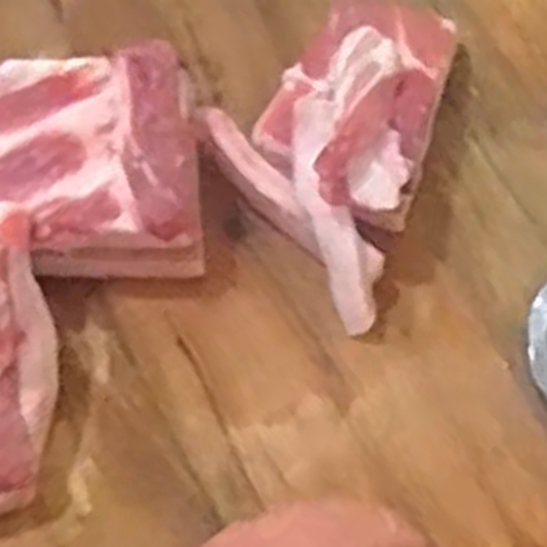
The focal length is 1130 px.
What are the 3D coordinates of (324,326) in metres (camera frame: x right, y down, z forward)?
(0.024, 0.025, 0.540)

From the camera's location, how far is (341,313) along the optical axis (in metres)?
0.534

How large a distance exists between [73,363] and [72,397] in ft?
0.062

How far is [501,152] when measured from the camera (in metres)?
0.570

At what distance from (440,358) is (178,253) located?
0.133 m

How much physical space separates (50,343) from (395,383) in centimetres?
15.9

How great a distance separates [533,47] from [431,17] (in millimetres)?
58

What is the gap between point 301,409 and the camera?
530mm

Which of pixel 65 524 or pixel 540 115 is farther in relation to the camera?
pixel 540 115

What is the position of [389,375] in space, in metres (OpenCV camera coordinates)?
(0.055, 0.048, 0.535)

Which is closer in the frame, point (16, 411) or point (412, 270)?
point (16, 411)

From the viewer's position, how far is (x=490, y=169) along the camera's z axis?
56.7 cm

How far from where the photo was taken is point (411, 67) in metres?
0.548

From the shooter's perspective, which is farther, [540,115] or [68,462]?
[540,115]

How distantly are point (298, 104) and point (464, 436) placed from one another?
17.3 centimetres

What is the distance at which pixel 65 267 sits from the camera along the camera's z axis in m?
0.532

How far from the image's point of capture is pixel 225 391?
0.529m

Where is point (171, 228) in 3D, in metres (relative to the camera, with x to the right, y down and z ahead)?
(-0.047, -0.021, 0.520)

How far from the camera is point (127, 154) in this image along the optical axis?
1.721 feet

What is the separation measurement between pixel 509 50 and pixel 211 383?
0.236m

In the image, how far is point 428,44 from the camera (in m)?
0.561
